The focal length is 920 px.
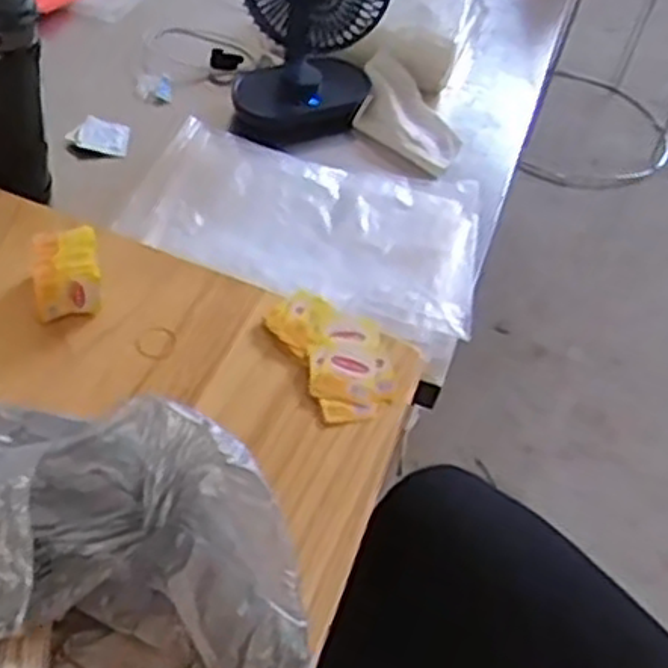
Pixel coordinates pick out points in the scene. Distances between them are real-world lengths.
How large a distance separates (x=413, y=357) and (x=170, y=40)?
0.565 metres

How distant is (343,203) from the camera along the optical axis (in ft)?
2.930

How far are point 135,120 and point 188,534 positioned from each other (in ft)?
1.812

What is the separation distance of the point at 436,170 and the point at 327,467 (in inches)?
16.86

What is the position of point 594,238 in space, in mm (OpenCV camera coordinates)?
(447, -175, 1690)

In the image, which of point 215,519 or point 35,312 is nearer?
point 215,519

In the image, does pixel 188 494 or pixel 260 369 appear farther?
pixel 260 369

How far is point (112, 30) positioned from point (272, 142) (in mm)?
275

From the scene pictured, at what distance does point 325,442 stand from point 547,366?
86.9 centimetres

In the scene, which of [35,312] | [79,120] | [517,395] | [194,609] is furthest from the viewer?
[517,395]

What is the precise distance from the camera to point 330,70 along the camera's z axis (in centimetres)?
100.2

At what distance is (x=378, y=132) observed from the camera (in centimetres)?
99.1

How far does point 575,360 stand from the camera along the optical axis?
1.500m

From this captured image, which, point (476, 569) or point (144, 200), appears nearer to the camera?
point (476, 569)

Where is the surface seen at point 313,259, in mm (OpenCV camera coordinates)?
(-20, -69, 838)

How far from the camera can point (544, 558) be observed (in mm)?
673

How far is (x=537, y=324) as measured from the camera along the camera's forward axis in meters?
1.522

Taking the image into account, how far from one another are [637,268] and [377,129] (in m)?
0.828

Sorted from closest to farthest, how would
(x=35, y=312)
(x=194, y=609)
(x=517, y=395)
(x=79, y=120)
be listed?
(x=194, y=609), (x=35, y=312), (x=79, y=120), (x=517, y=395)

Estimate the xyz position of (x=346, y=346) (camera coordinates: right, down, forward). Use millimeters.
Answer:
(7, 8, 708)

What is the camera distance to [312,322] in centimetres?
71.5

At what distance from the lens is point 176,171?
0.874 metres

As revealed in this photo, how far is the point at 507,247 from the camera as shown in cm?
161.3
